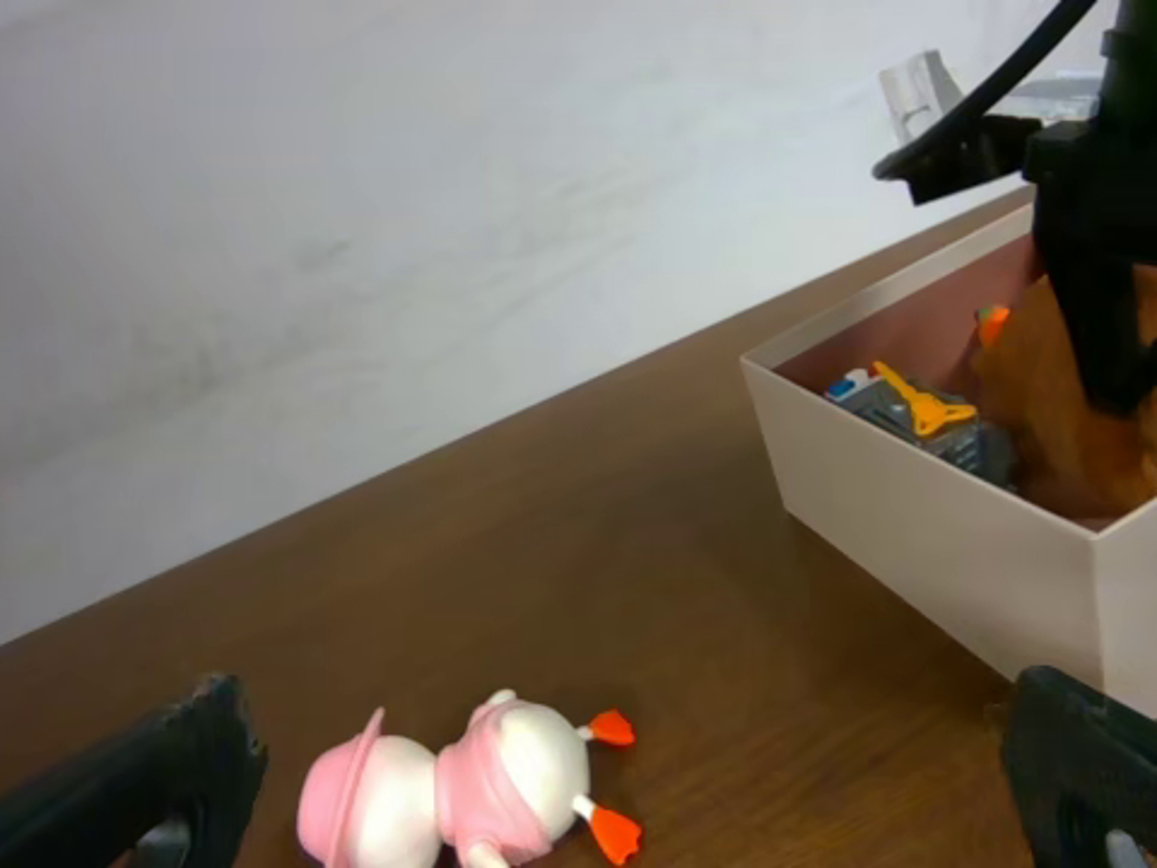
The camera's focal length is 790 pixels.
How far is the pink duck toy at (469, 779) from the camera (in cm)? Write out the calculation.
Physical size ≈ 10.2 cm
Opposite edges: (306, 782), (588, 777)
Size in the image = √((588 - 306)² + (782 - 777)²) = 282 px
Depth = focal length × physical size / size in the image = 790 × 10.2 / 282 = 28.6 cm
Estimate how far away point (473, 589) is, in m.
0.447
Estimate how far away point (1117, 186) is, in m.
0.225
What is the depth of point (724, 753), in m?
0.297
